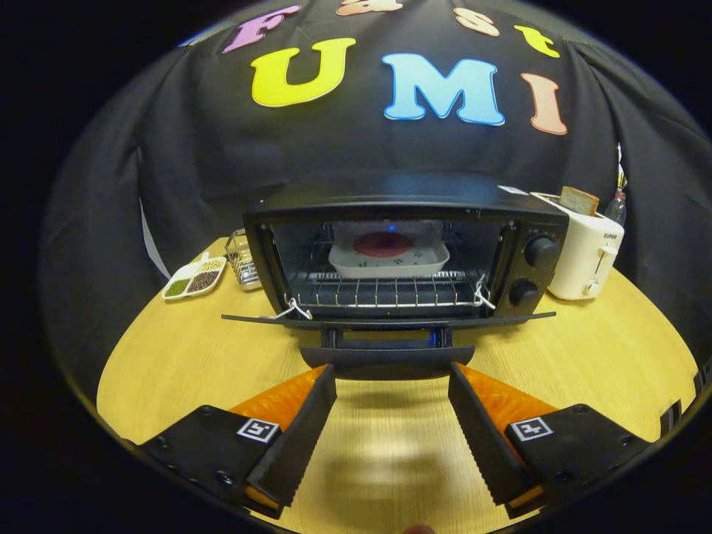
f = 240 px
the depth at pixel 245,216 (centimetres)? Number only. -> 19.3
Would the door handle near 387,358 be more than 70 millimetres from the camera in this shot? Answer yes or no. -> yes
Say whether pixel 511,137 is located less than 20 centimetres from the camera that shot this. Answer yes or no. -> no
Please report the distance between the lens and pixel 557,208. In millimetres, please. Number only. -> 169
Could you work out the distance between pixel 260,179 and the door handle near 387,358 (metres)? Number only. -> 0.729
